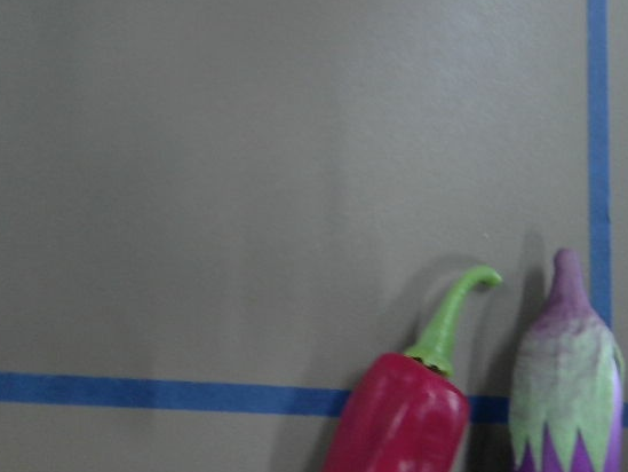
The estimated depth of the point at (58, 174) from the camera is 196 millimeters.
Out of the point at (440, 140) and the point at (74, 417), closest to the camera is the point at (74, 417).
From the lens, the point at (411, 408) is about 173 millimeters away.
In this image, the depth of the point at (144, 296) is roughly 195 millimeters.
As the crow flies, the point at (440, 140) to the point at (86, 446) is 175 millimeters.
